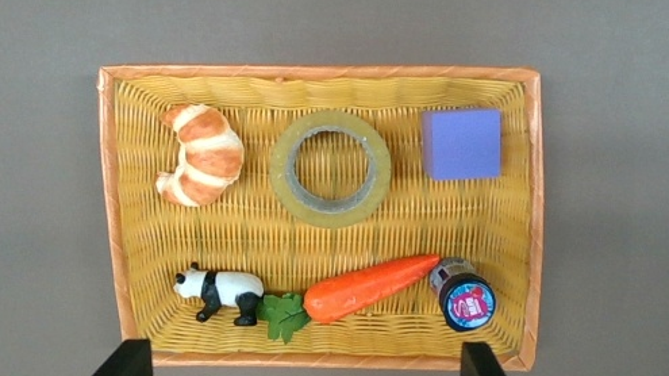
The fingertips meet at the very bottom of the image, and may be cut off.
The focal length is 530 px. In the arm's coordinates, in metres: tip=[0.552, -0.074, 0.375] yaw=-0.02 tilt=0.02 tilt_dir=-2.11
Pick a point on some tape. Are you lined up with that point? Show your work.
Tape: pixel (325, 213)
Spot straight below the gripper: (332, 201)
Gap right in the picture ≈ -0.006 m
Gap up in the picture ≈ -0.006 m
Picture right, in the arm's axes = (cos(yaw), sin(yaw)) = (cos(-0.02), sin(-0.02)) = (1.000, -0.020)
Picture up, in the arm's axes = (-sin(yaw), cos(yaw)) = (0.020, 1.000)
Move = gap right × picture right + gap up × picture up = -0.006 × (1.000, -0.020) + (-0.006) × (0.020, 1.000) = (-0.006, -0.006) m
New position = tip + move = (0.552, -0.074) + (-0.006, -0.006) = (0.546, -0.080) m
Length of the move = √((-0.006)² + (-0.006)²) = 0.008 m
Lined up (within 0.02 m)? 0.008 < 0.02, so yes
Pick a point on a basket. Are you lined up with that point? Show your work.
Basket: pixel (484, 222)
Spot straight below the gripper: (332, 201)
Gap right in the picture ≈ 0.154 m
Gap up in the picture ≈ -0.026 m
Picture right, in the arm's axes = (cos(yaw), sin(yaw)) = (cos(-0.02), sin(-0.02)) = (1.000, -0.020)
Picture up, in the arm's axes = (-sin(yaw), cos(yaw)) = (0.020, 1.000)
Move = gap right × picture right + gap up × picture up = 0.154 × (1.000, -0.020) + (-0.026) × (0.020, 1.000) = (0.153, -0.029) m
New position = tip + move = (0.552, -0.074) + (0.153, -0.029) = (0.705, -0.103) m
Length of the move = √(0.153² + (-0.029)²) = 0.156 m
Lined up (within 0.02 m)? 0.156 ≥ 0.02, so no
